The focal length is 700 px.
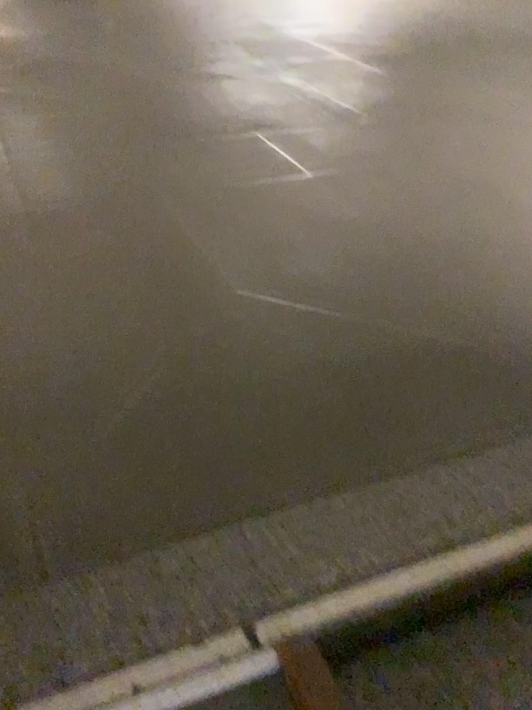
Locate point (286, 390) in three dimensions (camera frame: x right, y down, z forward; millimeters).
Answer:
(59, 102, 2025)

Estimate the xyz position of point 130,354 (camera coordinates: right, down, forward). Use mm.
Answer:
(-418, -3, 2165)

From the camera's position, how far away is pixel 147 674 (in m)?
1.26

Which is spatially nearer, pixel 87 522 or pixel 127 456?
pixel 87 522

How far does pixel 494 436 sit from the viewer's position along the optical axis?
187 centimetres

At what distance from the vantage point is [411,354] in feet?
7.21

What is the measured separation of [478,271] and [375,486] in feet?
4.25

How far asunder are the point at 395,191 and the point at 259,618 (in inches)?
97.3

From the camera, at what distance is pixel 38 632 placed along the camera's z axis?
1346 millimetres

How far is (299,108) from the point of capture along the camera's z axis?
467 cm

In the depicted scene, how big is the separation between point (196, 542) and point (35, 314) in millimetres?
1150

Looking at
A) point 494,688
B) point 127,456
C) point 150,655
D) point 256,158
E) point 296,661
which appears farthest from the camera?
point 256,158

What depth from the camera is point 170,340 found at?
2236 millimetres

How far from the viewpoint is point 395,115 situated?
4.57 meters

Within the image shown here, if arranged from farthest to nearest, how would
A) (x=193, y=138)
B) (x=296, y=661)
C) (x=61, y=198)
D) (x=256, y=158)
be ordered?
(x=193, y=138)
(x=256, y=158)
(x=61, y=198)
(x=296, y=661)

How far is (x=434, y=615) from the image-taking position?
1543 mm

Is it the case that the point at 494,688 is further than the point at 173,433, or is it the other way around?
the point at 173,433

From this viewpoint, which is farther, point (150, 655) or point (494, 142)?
point (494, 142)

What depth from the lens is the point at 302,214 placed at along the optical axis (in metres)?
3.10

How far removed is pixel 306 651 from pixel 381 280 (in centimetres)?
161

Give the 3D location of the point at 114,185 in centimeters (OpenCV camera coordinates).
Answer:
(-73, -82, 337)

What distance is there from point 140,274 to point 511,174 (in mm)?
2118

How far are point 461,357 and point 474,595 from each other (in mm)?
832
